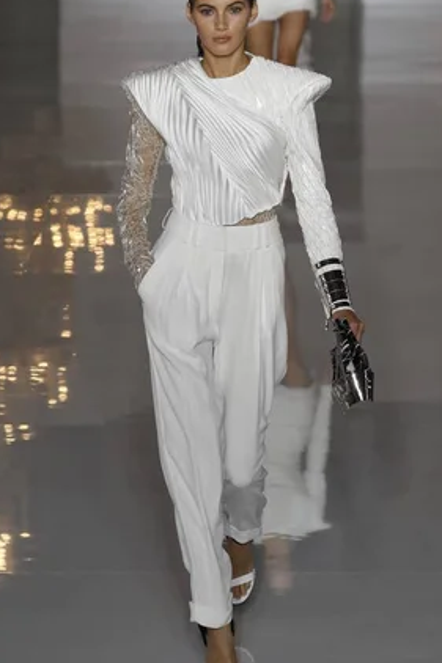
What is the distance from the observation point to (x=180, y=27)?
26.1m

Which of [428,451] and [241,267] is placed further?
[428,451]

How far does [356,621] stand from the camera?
10.3 m

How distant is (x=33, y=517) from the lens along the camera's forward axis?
1164cm

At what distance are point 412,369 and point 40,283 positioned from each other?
7.96 feet

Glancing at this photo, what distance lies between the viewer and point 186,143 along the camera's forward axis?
9.14m

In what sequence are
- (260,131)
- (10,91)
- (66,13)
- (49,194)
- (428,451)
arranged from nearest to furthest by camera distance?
(260,131) < (428,451) < (49,194) < (10,91) < (66,13)

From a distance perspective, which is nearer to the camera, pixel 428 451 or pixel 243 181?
pixel 243 181

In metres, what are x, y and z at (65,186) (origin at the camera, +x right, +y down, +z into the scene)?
(-0.69, -0.64, 18.99)

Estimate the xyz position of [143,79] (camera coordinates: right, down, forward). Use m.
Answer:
(-0.17, -0.54, 9.21)

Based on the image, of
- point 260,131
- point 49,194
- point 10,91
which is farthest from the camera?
point 10,91

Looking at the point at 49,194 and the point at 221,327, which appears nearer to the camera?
the point at 221,327

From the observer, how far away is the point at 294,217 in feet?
60.2

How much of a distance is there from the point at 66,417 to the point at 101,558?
2.27 m

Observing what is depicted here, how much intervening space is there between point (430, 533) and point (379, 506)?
44 cm

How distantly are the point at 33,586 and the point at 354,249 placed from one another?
651 cm

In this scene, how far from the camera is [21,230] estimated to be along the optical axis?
17.7 meters

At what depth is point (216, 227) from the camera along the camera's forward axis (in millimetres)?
9236

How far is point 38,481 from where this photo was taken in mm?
12216

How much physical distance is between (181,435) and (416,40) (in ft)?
54.2

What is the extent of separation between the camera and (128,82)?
9238mm

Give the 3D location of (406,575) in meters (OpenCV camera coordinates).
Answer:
(0.47, 0.62, 10.84)

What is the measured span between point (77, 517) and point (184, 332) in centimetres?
244
